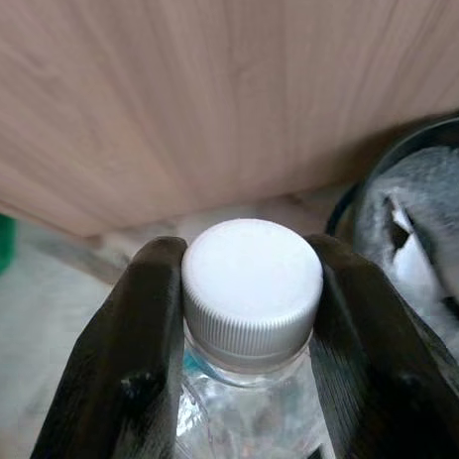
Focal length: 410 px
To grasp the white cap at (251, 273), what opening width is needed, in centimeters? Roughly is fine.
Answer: Close to 3 cm.
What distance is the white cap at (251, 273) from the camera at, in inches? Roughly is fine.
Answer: The camera is 3 in from the white cap at (251, 273).
